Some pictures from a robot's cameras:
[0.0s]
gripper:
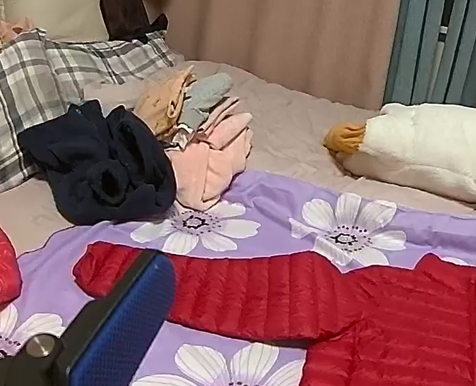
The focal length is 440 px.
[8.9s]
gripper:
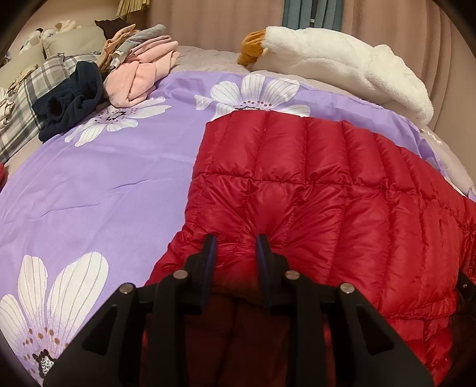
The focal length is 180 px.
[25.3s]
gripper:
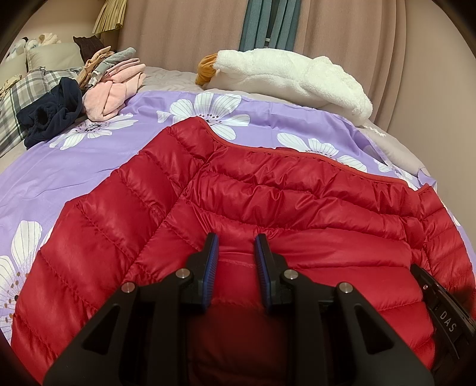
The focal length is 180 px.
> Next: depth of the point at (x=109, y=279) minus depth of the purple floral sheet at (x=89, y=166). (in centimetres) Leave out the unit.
-14
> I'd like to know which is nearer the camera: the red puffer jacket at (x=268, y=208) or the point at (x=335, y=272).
point at (x=335, y=272)
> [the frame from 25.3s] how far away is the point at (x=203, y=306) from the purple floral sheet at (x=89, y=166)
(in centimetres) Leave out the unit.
27
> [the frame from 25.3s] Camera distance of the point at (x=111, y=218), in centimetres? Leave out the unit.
8
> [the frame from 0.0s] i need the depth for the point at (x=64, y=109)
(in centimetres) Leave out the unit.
105
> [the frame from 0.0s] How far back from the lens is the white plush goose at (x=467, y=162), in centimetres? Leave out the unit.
79
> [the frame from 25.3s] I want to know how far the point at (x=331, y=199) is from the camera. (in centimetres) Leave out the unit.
12
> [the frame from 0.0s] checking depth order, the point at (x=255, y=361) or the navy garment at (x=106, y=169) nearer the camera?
point at (x=255, y=361)
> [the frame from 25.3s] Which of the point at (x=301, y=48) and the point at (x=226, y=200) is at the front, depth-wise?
point at (x=226, y=200)
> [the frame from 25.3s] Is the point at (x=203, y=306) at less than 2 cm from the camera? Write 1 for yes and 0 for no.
0
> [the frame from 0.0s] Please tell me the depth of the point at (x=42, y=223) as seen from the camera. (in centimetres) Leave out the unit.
78
